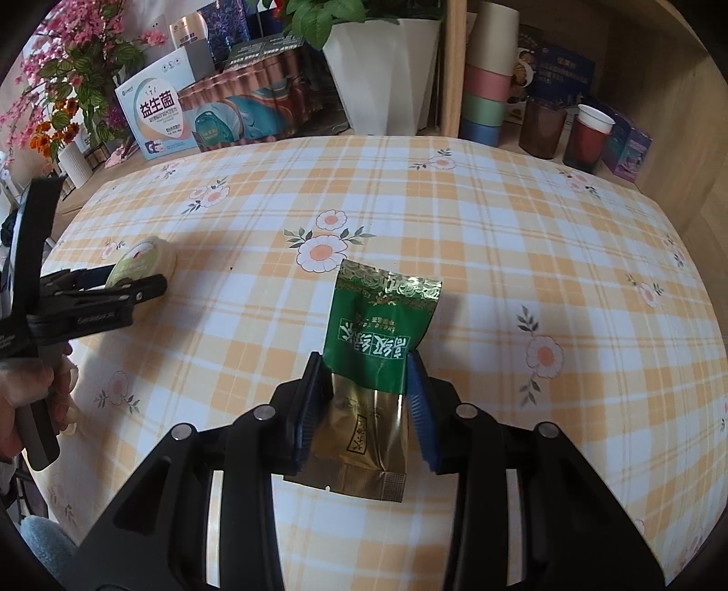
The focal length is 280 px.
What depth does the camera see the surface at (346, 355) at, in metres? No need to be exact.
About 0.12 metres
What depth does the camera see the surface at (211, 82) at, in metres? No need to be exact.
About 0.29 metres
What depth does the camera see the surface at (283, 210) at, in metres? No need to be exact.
About 0.25 metres
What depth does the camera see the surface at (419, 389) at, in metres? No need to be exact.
About 0.10 metres
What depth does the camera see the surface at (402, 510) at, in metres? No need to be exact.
About 0.11 metres
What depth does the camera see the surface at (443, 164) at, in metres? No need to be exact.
About 0.28 metres
